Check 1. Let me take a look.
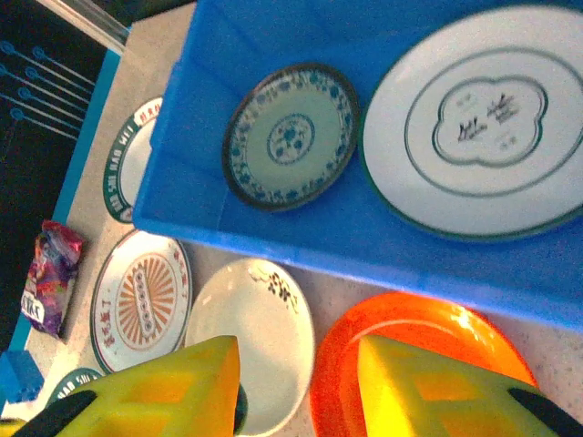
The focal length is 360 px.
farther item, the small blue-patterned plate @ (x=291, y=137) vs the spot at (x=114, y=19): the spot at (x=114, y=19)
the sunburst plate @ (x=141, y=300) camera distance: 422 mm
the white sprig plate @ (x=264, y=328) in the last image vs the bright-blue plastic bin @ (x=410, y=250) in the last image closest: the bright-blue plastic bin
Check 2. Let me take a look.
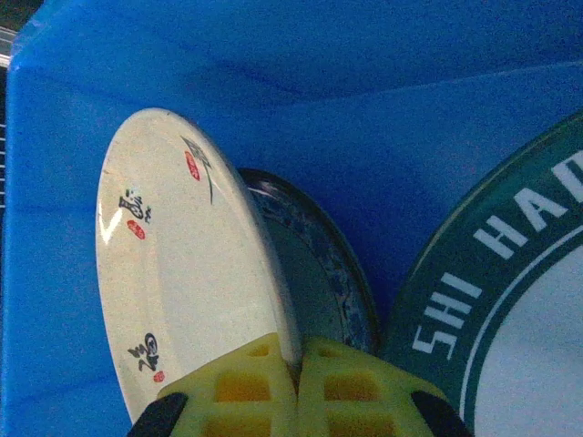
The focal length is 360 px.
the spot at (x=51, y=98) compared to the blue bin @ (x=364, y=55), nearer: the blue bin @ (x=364, y=55)
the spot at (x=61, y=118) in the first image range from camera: 621 mm
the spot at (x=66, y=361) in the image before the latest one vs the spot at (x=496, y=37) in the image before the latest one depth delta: 221 mm
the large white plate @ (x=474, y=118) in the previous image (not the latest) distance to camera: 261 mm
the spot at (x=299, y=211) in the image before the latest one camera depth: 334 mm
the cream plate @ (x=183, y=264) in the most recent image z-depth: 155 mm
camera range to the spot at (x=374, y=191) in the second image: 135 mm
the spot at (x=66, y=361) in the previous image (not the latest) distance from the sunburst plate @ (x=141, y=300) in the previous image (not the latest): 173 mm
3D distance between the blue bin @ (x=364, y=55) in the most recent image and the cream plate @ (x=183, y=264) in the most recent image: 109 mm
